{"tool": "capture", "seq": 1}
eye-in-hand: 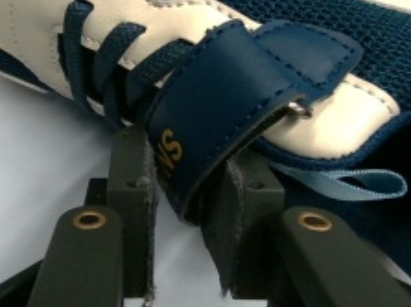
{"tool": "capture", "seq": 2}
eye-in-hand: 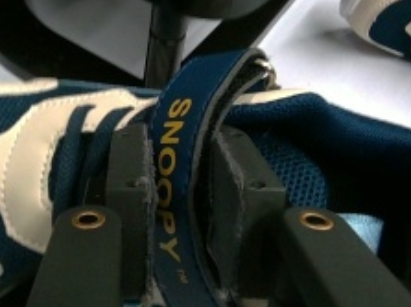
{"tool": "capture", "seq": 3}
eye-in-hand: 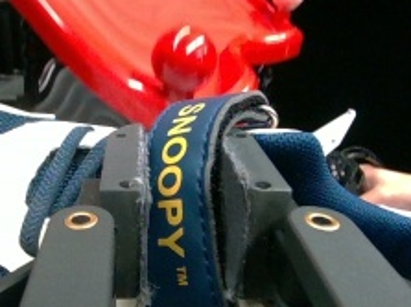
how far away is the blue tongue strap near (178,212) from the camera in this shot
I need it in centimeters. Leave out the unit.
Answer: 8.5
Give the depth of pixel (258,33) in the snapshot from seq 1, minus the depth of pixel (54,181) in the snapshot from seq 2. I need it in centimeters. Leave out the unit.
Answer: -4.4
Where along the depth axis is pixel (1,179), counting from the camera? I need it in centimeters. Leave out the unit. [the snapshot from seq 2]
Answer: 13.4
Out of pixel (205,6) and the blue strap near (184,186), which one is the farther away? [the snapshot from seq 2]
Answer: pixel (205,6)
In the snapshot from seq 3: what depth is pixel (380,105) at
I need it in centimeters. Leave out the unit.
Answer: 154.1
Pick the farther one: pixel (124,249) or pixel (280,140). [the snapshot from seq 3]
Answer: pixel (280,140)
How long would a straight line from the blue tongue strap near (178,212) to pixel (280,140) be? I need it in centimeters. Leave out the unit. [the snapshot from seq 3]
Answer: 5.2
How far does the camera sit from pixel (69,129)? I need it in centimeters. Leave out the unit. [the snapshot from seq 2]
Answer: 13.6
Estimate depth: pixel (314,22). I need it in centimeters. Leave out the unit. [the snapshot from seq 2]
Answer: 32.6
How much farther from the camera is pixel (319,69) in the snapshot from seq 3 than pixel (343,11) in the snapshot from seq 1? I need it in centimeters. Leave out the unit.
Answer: 145.5
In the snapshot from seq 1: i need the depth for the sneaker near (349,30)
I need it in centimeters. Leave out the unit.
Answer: 9.2
